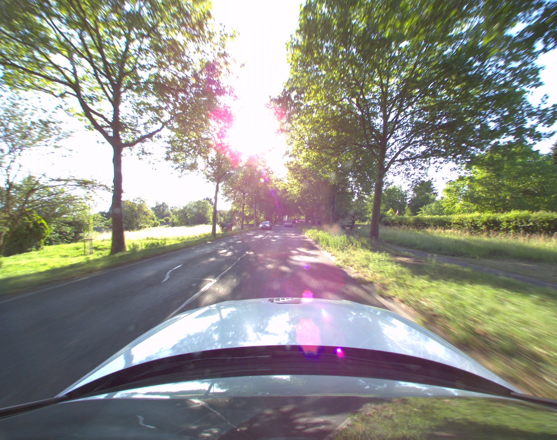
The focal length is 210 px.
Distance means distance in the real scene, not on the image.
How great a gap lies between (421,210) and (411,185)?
6801cm

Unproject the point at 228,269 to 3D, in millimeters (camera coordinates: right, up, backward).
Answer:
(-1666, -1556, -6499)

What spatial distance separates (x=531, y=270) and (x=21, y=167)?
27.0m

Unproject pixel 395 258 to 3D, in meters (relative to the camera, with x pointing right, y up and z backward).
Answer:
(3.89, -1.35, -7.19)

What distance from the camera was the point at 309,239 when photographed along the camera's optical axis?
1728cm

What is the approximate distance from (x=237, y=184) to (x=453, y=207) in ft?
98.4

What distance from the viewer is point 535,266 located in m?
10.9

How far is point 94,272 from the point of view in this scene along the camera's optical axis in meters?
6.18

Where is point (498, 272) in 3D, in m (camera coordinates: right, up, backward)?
(10.01, -2.46, -9.64)

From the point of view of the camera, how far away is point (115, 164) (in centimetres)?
971

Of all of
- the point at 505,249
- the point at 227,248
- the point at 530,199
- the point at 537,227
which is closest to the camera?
the point at 227,248

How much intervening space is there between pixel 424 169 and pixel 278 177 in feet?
211

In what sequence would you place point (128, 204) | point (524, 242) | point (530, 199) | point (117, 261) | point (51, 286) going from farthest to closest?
point (128, 204) > point (530, 199) > point (524, 242) > point (117, 261) > point (51, 286)

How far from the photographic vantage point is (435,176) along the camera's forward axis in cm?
1374

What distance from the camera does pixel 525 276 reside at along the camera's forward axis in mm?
8980

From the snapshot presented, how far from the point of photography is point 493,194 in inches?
913

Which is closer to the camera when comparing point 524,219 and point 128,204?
point 524,219

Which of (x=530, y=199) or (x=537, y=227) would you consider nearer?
(x=537, y=227)

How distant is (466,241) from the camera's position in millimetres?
16625

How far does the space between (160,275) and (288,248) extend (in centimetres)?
668

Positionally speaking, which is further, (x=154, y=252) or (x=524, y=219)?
(x=524, y=219)

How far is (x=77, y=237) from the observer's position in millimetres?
31757

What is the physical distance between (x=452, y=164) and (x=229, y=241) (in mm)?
15479
